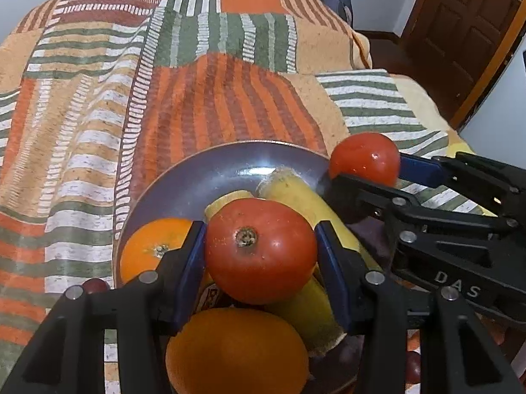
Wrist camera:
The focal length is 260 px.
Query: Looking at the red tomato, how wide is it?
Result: 4.5 centimeters
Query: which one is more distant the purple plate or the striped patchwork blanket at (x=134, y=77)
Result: the striped patchwork blanket
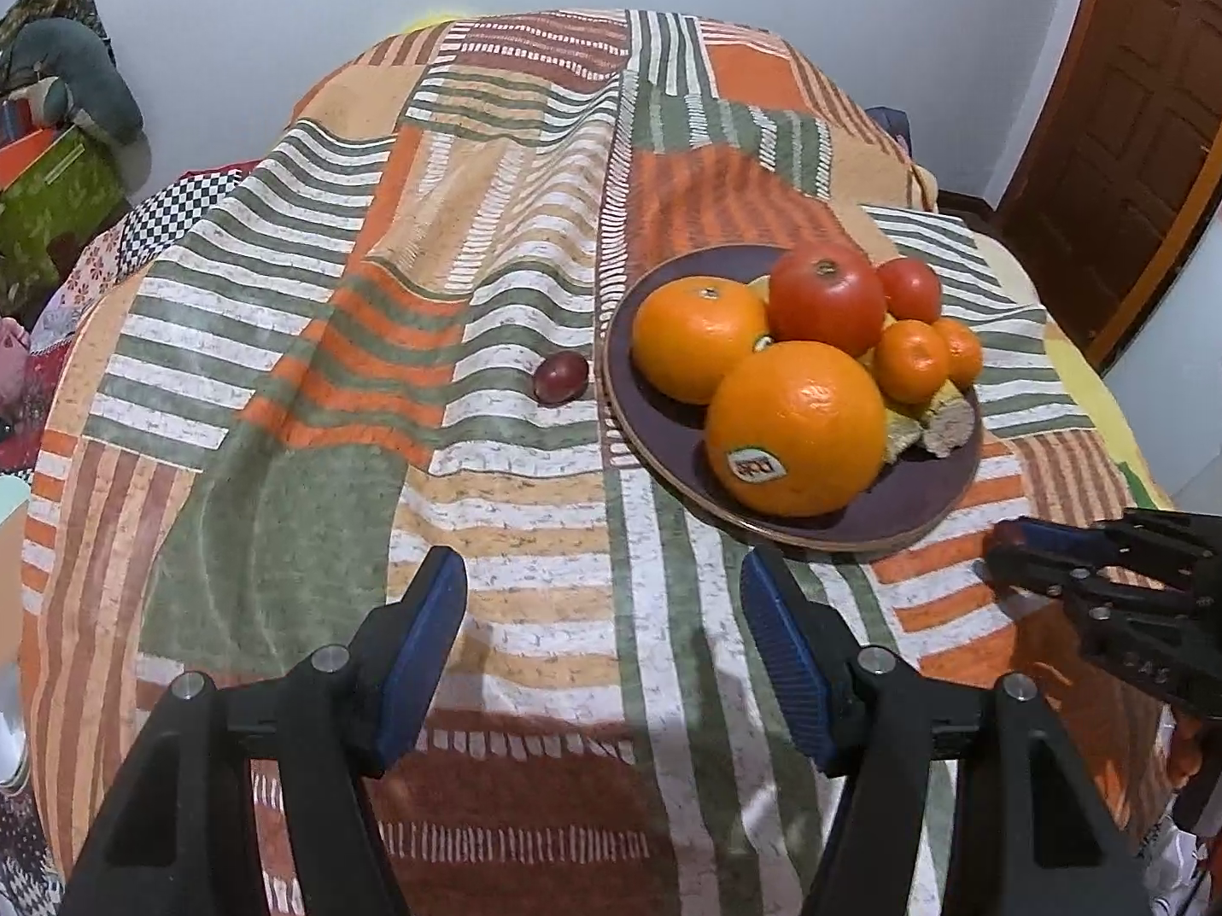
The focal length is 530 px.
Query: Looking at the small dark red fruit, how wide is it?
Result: 2.4 centimeters
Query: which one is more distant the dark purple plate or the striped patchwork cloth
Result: the striped patchwork cloth
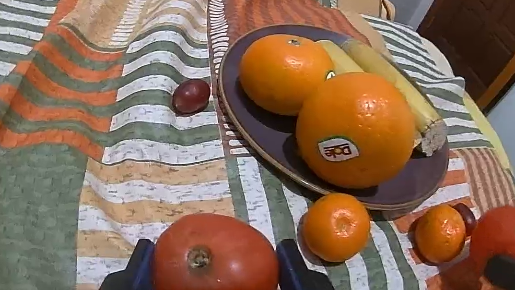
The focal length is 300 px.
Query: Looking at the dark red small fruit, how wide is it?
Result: 2.4 centimeters
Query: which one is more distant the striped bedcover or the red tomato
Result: the striped bedcover
